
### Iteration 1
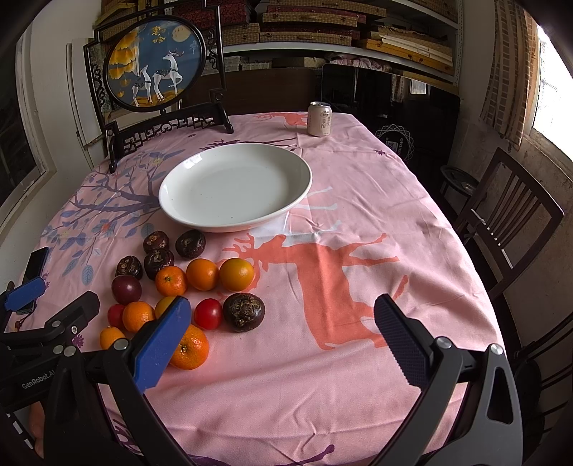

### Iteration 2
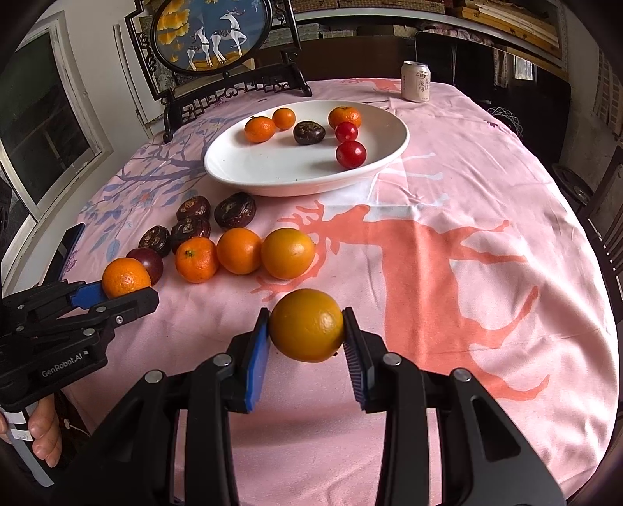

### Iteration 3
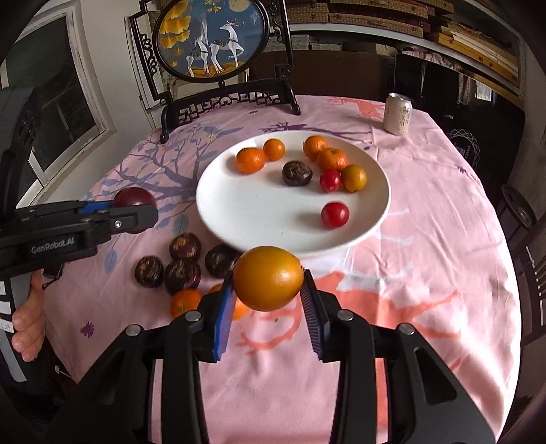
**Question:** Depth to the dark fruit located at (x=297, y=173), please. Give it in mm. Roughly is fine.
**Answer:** 275 mm

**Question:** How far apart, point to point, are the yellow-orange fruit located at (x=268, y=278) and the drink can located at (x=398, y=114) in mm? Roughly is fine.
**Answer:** 455 mm

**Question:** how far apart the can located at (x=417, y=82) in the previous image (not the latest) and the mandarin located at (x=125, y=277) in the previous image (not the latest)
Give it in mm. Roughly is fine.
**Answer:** 554 mm

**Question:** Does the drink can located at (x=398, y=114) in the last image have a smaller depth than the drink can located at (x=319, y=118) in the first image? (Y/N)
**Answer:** Y

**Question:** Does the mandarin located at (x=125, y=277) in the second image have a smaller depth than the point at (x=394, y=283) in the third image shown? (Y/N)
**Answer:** Y

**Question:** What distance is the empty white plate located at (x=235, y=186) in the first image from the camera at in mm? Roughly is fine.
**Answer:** 367 mm

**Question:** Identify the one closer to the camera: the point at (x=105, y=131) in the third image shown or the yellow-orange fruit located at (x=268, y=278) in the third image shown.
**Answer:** The yellow-orange fruit located at (x=268, y=278) in the third image shown

